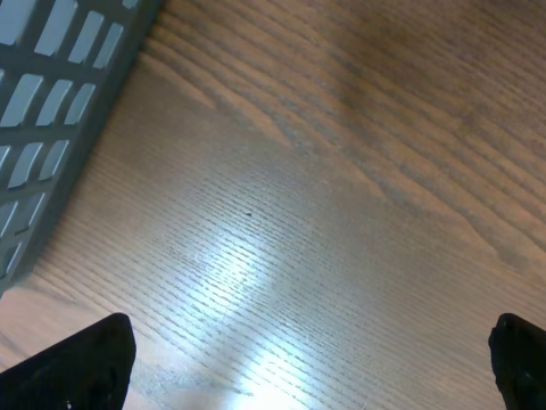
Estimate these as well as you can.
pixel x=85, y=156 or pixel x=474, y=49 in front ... pixel x=474, y=49
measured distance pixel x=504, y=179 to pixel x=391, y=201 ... 0.08 meters
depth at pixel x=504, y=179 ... 0.23 meters
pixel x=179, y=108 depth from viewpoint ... 0.26 meters
